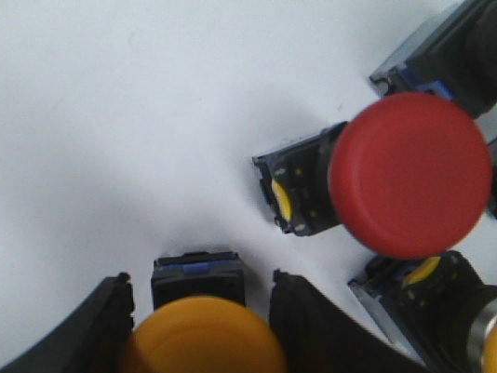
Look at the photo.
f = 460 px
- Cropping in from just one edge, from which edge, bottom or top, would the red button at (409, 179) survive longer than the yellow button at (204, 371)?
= bottom
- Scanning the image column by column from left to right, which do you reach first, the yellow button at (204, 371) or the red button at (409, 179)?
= the yellow button
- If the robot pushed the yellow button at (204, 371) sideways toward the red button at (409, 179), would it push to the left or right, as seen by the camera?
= right
